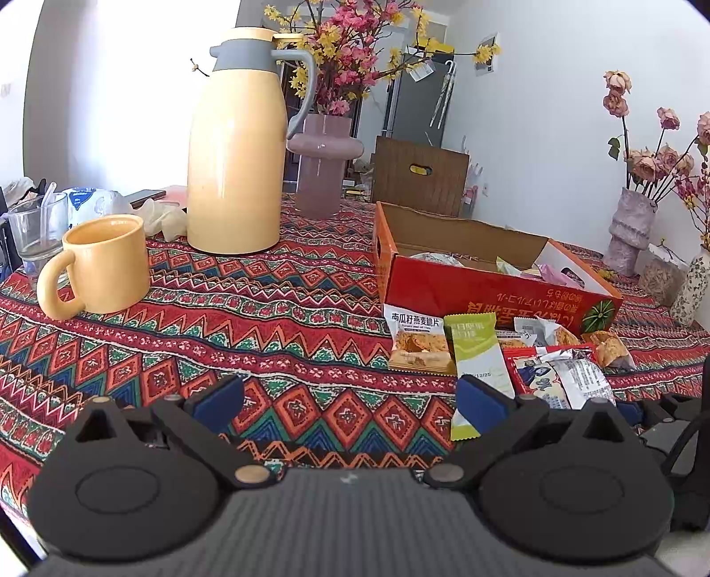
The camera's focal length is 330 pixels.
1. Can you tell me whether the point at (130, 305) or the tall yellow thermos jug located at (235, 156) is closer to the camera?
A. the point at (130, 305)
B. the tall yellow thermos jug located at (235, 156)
A
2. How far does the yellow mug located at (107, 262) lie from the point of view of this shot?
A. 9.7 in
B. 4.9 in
A
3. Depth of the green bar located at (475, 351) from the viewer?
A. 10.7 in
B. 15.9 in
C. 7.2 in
A
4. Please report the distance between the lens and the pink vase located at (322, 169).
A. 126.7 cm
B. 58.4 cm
B
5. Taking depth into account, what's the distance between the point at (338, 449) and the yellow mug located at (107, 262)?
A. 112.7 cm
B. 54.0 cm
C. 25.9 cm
C
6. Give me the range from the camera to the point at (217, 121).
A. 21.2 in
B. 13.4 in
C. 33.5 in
B
